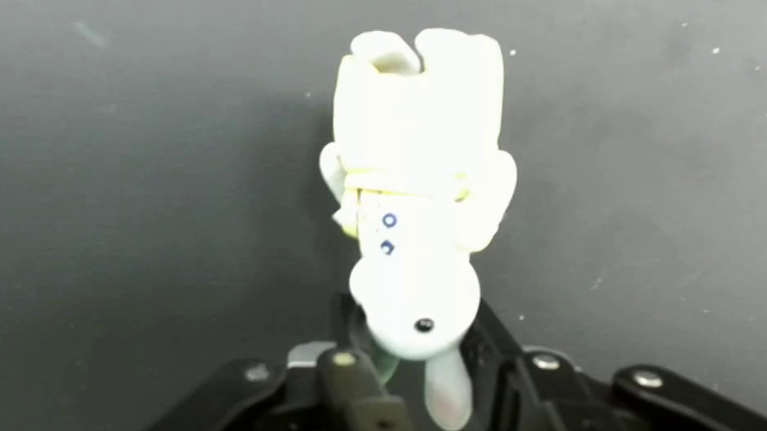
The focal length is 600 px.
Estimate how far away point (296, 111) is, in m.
0.19
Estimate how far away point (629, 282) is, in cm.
20.9
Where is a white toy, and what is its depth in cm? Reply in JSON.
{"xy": [418, 169], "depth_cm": 14.4}
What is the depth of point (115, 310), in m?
0.20
